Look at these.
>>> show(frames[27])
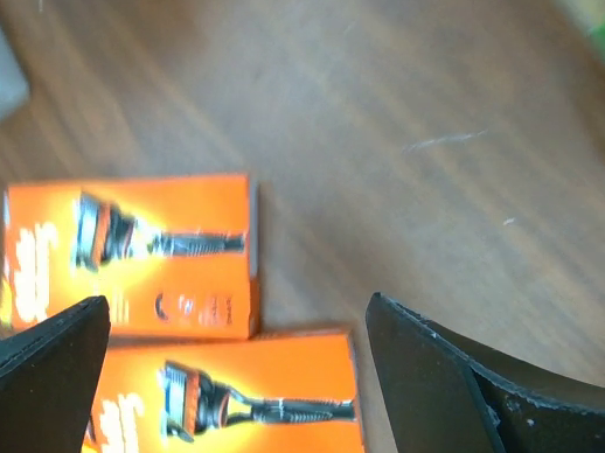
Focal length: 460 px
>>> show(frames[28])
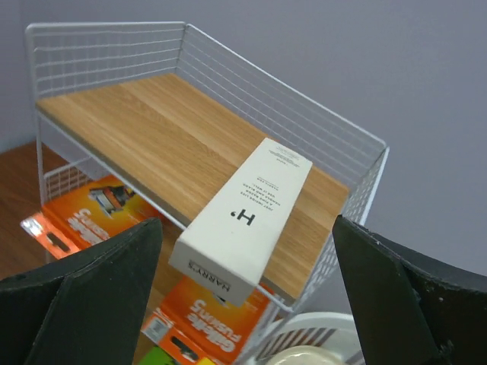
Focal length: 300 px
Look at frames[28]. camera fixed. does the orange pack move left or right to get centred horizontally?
Right
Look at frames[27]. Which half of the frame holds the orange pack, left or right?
Left
